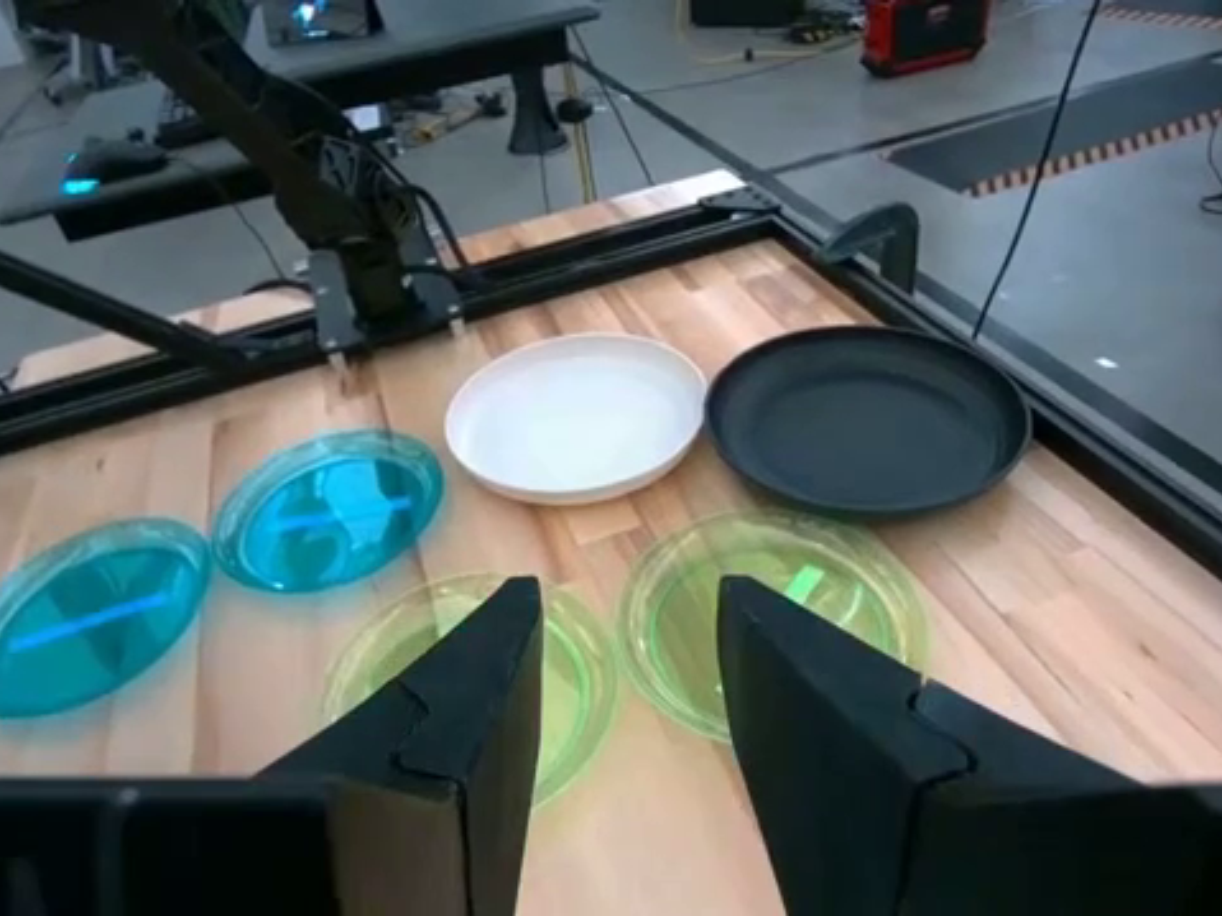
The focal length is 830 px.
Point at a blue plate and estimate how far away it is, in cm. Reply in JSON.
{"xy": [327, 511], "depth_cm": 55.3}
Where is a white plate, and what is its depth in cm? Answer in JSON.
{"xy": [572, 422], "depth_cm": 59.3}
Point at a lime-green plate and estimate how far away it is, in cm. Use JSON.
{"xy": [815, 560], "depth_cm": 46.2}
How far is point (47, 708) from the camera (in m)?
0.45
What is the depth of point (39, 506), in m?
0.61
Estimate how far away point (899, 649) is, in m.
0.41
